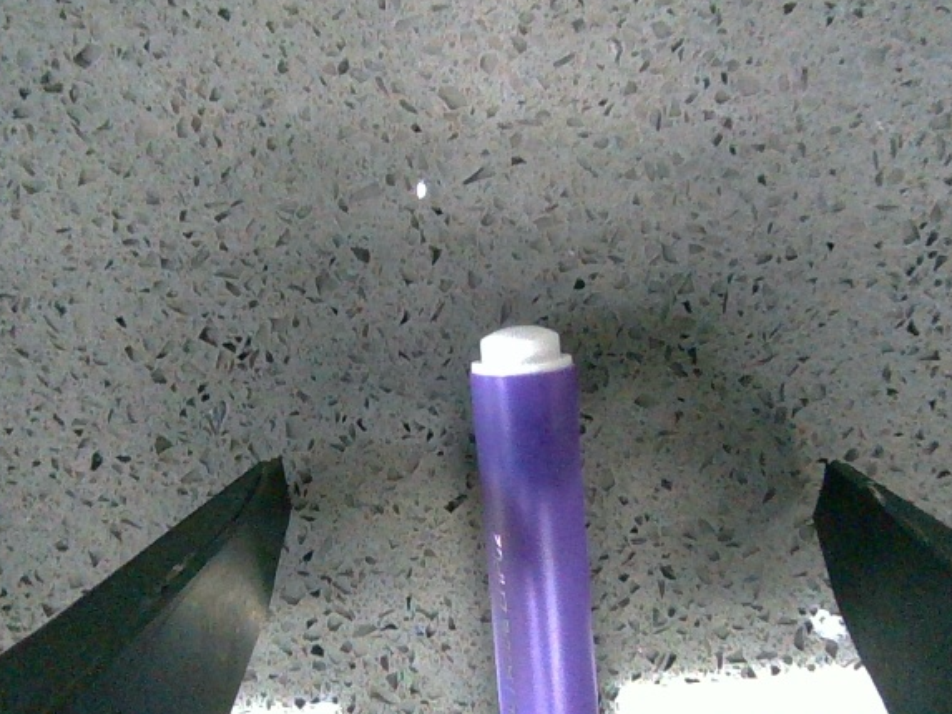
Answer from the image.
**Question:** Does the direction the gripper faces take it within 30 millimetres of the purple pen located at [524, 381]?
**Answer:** yes

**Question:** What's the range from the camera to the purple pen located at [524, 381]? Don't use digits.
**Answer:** ninety-three millimetres

